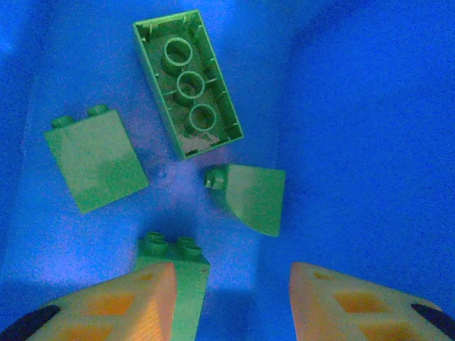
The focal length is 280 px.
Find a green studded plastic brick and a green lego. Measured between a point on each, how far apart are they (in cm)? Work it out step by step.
Green studded plastic brick: pixel (185, 77), depth ≈ 13.6 cm
Green lego: pixel (247, 191), depth ≈ 12.7 cm
Difference in the image plane ≈ 6.2 cm
Depth difference = 13.6 − 12.7 = 0.9 cm
Total distance = √(difference in the image plane² + depth difference²) = √(6.2² + 0.9²) = 6.3 cm
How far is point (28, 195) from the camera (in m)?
0.126
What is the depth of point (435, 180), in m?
0.076
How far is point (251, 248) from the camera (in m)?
0.160
